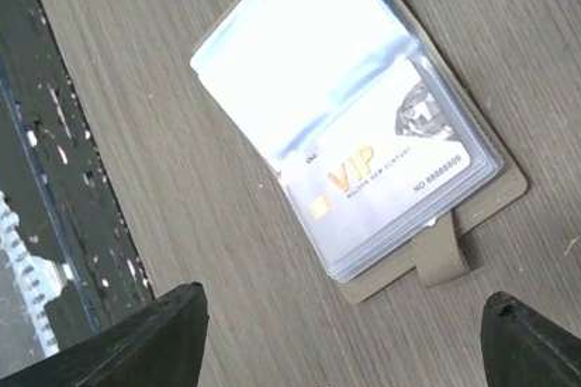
The span of the white credit card located at (387, 154) from edge to edge is 2.1 inches.
The card holder appears at a camera distance of 10.4 inches.
In camera coordinates, the white credit card located at (387, 154) has a depth of 10.5 inches.
